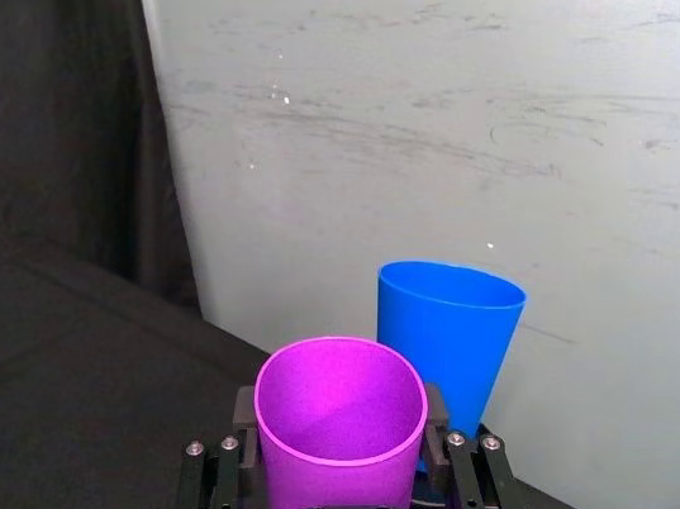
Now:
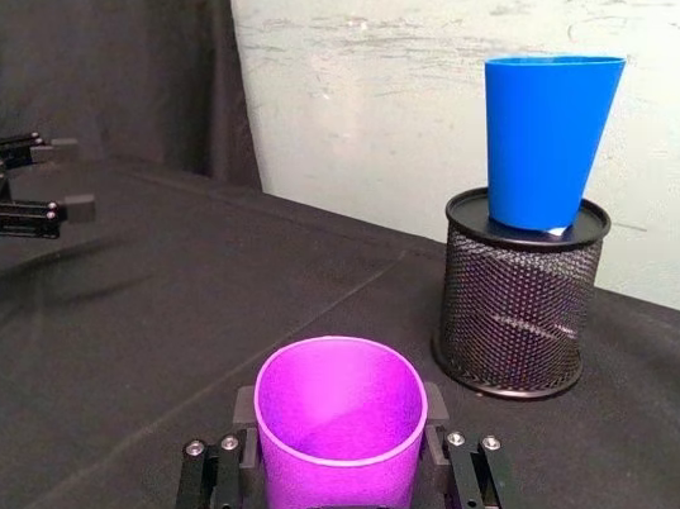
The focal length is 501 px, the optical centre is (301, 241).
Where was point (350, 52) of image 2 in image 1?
[274, 125]
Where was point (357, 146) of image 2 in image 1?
[285, 221]
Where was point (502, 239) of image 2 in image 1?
out of view
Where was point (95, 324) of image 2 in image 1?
out of view
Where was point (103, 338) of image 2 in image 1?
out of view
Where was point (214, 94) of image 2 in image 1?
[135, 158]
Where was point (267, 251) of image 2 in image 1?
[147, 405]
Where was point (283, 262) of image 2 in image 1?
[159, 427]
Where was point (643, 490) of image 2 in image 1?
out of view
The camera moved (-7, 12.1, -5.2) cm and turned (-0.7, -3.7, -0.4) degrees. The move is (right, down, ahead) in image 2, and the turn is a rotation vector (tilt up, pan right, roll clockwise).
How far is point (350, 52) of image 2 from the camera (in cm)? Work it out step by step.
In image 1: (274, 125)
Lens distortion: small
With the camera's turn undone = (274, 125) rotated by (0.7, 3.7, 0.4) degrees = (307, 119)
Parallax in y = 119 − 52 = 67 px
Pixels from centre = 119 − 241 = -122 px
Depth = (focal length × move down − pixels from centre × move ahead) ÷ parallax = (501 × 12.1 − (-122) × (-5.2)) ÷ 67 = (6062.1 − 634.4) ÷ 67 = 5427.7 ÷ 67 = 81.0 cm
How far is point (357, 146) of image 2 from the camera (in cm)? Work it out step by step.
In image 1: (285, 221)
Lens distortion: small
With the camera's turn undone = (285, 221) rotated by (0.7, 3.7, 0.4) degrees = (318, 215)
Parallax in y = 215 − 146 = 69 px
Pixels from centre = 215 − 241 = -26 px
Depth = (focal length × move down − pixels from centre × move ahead) ÷ parallax = (501 × 12.1 − (-26) × (-5.2)) ÷ 69 = (6062.1 − 135.2) ÷ 69 = 5926.9 ÷ 69 = 85.9 cm
